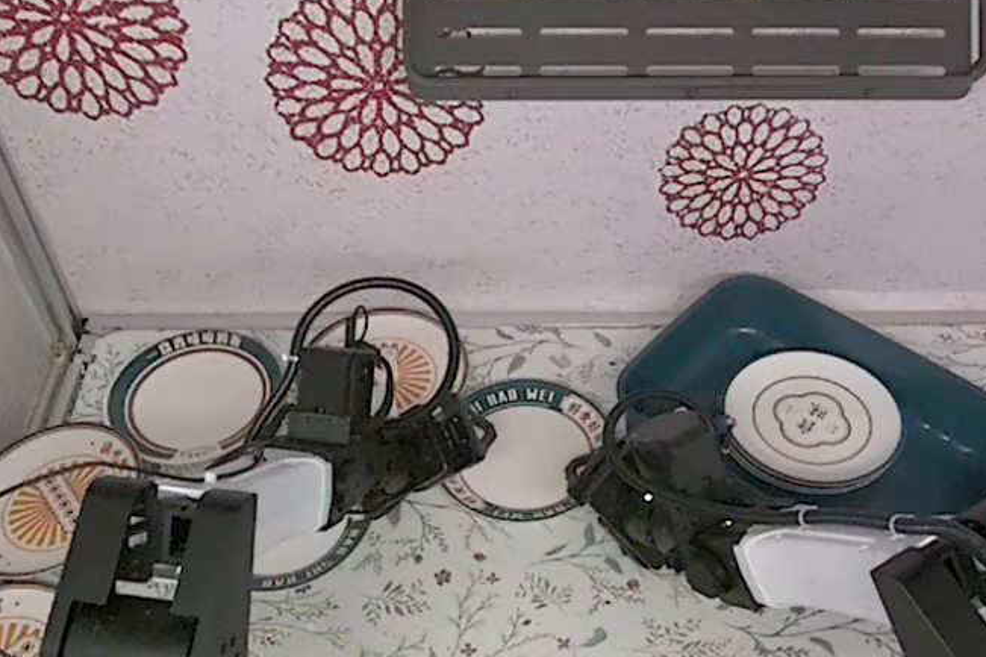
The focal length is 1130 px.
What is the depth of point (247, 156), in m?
1.124
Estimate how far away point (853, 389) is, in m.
1.157
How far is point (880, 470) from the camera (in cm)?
107.9
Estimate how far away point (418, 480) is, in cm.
98.7
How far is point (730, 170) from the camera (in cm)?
115.5
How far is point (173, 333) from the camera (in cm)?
122.1
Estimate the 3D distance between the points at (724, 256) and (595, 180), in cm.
18.0
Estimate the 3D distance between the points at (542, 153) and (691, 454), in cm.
43.0
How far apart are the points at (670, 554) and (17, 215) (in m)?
0.748
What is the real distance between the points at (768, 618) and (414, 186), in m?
0.559
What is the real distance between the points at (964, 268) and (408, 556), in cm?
70.2
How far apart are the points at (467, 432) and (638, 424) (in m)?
0.173
